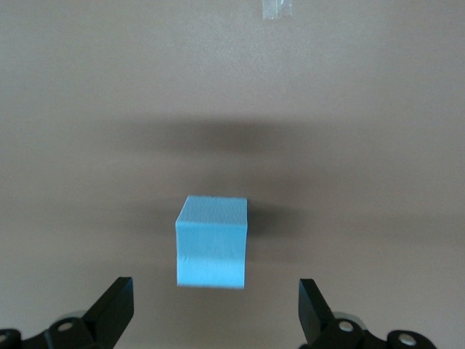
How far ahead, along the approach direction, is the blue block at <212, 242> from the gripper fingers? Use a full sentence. In the gripper's forward direction, the gap from the tips to the blue block at <212, 242> measures 3 in.
